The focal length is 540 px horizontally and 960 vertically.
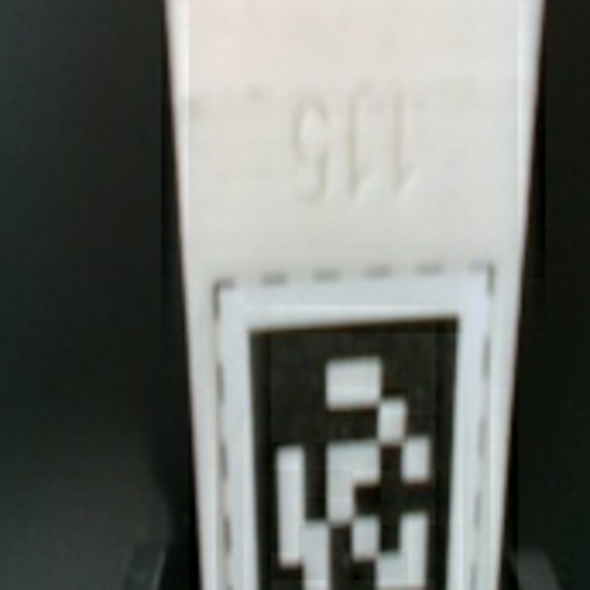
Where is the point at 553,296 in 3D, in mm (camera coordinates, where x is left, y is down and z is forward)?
(-44, 0, 92)

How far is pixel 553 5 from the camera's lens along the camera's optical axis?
8.4 centimetres

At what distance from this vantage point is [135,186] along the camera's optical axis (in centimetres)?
8.2

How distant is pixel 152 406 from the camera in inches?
3.48

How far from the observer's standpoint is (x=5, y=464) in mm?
88

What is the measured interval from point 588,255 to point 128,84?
0.250 ft

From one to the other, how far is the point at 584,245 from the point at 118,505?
0.082 m

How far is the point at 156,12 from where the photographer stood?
0.079m

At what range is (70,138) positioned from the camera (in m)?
0.080

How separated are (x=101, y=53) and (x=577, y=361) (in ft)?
0.274

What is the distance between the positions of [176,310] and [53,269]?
0.73 inches

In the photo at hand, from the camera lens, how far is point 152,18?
3.10 inches

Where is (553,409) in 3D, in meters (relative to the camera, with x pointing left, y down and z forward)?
(-0.046, 0.011, 0.096)

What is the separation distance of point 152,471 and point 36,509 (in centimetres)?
1.9

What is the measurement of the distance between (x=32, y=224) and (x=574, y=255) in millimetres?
87

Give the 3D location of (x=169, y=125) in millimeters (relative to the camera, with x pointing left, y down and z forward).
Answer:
(19, -14, 81)

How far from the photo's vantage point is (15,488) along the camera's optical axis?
0.290ft

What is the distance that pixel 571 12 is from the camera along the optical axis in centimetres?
8.4
